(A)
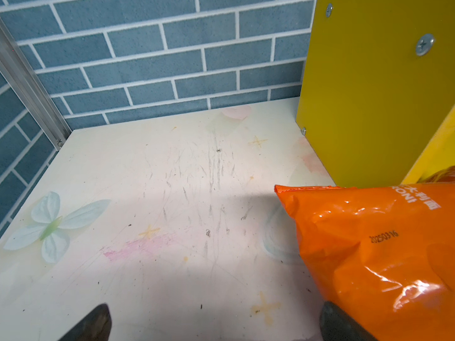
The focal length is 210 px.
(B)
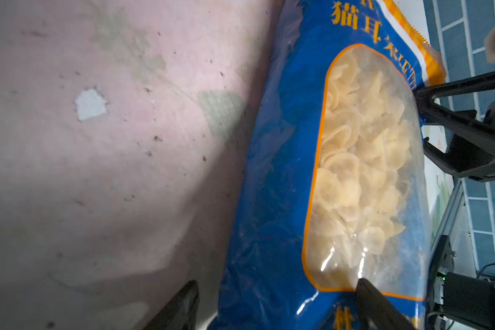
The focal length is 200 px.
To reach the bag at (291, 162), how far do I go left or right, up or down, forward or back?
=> right 0.3 inches, up 2.0 inches and forward 0.8 inches
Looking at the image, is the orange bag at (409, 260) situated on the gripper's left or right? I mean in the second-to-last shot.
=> right
